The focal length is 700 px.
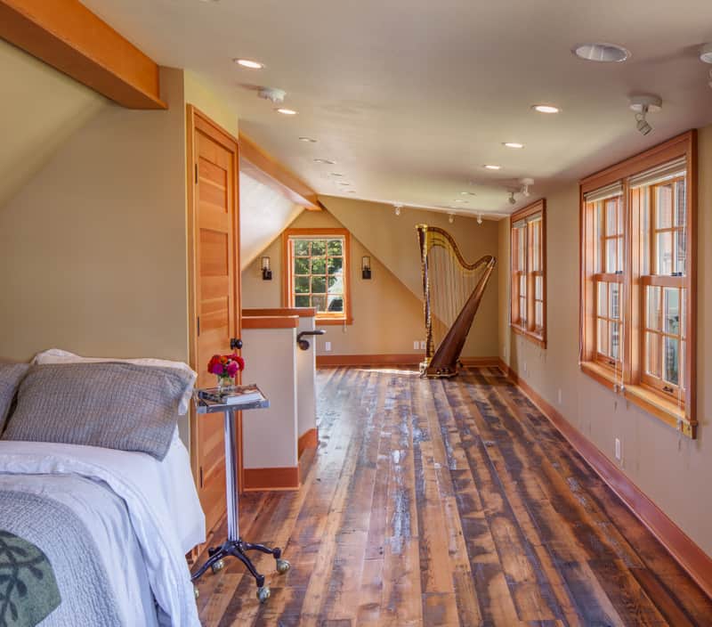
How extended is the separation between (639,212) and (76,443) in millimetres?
3387

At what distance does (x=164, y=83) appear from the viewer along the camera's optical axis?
3312 millimetres

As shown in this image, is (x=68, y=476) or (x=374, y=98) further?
(x=374, y=98)

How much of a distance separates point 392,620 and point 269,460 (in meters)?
1.91

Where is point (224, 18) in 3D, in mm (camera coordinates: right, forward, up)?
(-455, 2430, 1022)

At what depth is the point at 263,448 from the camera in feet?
15.0

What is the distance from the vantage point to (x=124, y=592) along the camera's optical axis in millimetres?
2188

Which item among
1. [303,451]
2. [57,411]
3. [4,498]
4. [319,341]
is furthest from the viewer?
[319,341]

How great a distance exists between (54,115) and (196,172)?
2.28ft

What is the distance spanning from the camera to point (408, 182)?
21.2 feet

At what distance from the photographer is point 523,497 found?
14.2 ft

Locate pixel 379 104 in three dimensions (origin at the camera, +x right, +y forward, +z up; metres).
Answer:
(0.11, 3.39, 1.01)

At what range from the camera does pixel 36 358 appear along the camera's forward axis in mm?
3326

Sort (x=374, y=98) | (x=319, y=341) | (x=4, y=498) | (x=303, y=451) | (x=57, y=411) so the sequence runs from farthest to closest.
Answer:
1. (x=319, y=341)
2. (x=303, y=451)
3. (x=374, y=98)
4. (x=57, y=411)
5. (x=4, y=498)

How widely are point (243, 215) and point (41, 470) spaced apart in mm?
5676

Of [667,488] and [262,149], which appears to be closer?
[667,488]

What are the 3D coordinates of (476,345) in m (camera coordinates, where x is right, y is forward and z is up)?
(1.73, 10.08, -0.45)

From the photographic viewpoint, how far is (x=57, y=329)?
11.2 feet

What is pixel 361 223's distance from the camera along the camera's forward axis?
32.8 ft

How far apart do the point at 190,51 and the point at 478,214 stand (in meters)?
6.45

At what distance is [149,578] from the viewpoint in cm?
242

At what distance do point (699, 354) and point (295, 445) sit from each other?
2490 millimetres

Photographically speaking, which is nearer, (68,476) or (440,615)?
(68,476)
